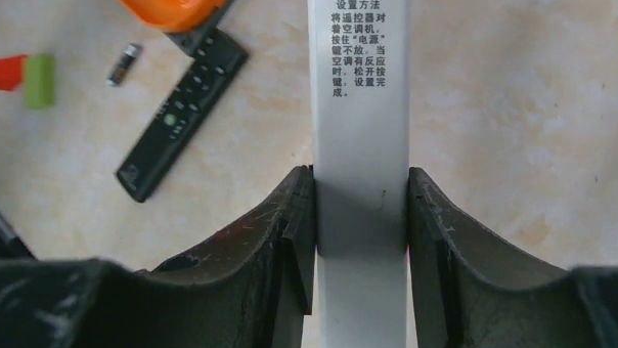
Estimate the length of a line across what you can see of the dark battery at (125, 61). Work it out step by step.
Real span: about 4.4 cm
Opposite edges: (111, 85), (136, 44)
Span in pixels = sqrt((136 - 111)^2 + (85 - 44)^2) = 48 px
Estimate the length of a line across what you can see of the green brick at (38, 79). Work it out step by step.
Real span: about 5.2 cm
Opposite edges: (38, 54), (38, 109)
Span in pixels = 109 - 54 = 55 px
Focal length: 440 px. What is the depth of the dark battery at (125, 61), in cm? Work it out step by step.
Depth = focal length * real span / span in pixels = 440 * 4.4 / 48 = 40.3 cm
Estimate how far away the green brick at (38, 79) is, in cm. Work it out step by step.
Depth = focal length * real span / span in pixels = 440 * 5.2 / 55 = 41.6 cm
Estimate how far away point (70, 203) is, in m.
0.398
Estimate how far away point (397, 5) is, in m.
0.121
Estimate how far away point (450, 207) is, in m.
0.107
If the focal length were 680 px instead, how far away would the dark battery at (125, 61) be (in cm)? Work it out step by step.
Depth = focal length * real span / span in pixels = 680 * 4.4 / 48 = 62.3 cm
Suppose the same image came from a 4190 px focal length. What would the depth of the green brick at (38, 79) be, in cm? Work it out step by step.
Depth = focal length * real span / span in pixels = 4190 * 5.2 / 55 = 396.1 cm
